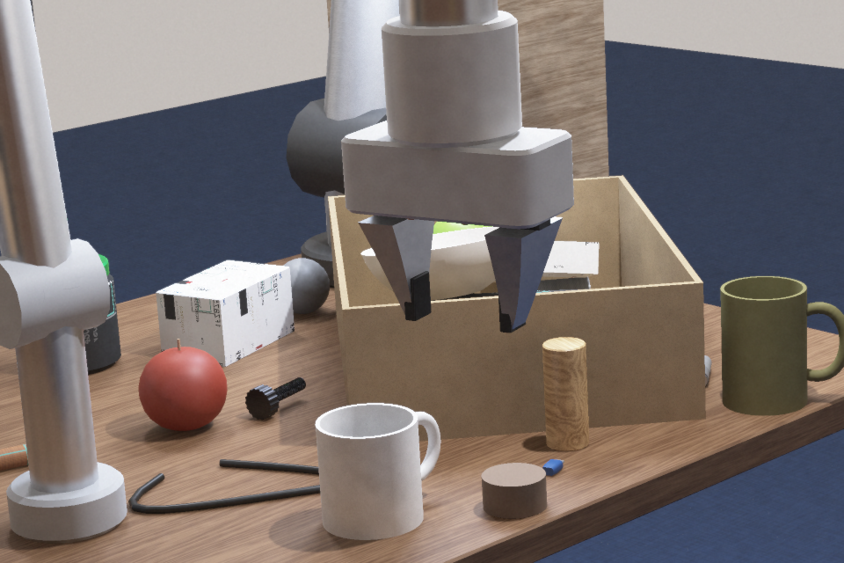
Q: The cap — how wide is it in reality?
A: 0.05 m.
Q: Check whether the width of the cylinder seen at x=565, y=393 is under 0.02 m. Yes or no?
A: No.
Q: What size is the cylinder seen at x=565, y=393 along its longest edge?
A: 0.09 m.
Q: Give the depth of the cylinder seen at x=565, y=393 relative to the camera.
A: 1.68 m.
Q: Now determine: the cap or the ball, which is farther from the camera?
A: The ball.
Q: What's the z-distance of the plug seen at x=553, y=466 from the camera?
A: 1.64 m.
